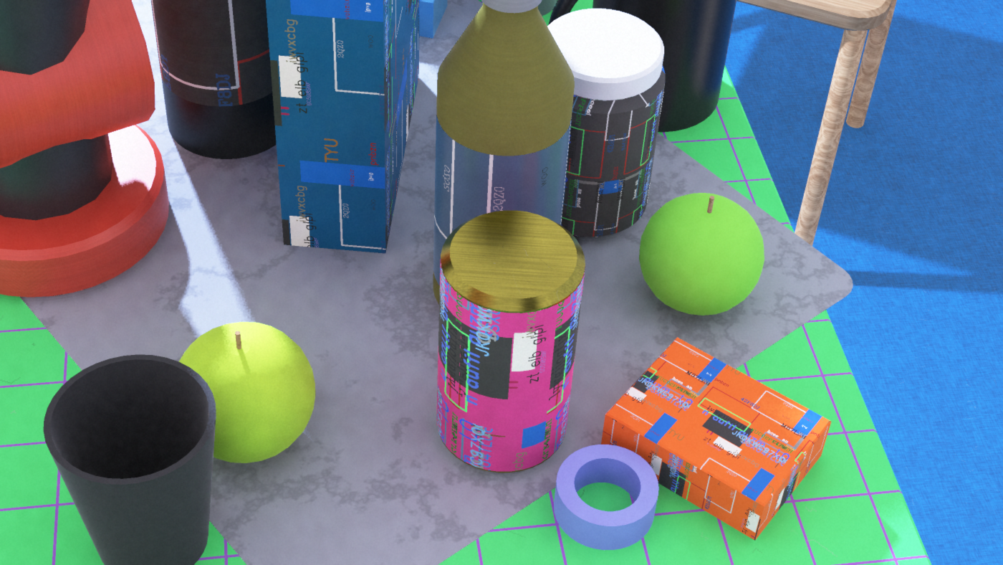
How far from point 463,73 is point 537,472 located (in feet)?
0.654

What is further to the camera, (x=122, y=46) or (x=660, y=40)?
(x=660, y=40)

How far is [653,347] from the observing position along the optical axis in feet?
2.742

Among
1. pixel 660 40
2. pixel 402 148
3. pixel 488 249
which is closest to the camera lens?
pixel 488 249

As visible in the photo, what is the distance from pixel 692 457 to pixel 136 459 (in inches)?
10.38

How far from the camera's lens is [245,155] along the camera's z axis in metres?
0.930

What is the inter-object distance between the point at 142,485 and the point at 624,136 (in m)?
0.330

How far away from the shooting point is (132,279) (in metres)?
0.854

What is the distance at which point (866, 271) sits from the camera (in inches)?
87.73

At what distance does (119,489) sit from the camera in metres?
0.649

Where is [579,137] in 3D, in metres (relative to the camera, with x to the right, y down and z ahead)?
(0.042, -0.078, 0.837)

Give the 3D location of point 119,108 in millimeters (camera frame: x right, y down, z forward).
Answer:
(-197, -89, 800)

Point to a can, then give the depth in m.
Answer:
(507, 338), 0.698 m

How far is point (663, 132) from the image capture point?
3.169 feet

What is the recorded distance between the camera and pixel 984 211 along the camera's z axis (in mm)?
2333

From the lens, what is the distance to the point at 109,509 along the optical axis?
2.176ft

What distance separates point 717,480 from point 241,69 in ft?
1.185

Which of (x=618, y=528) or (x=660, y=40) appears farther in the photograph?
(x=660, y=40)
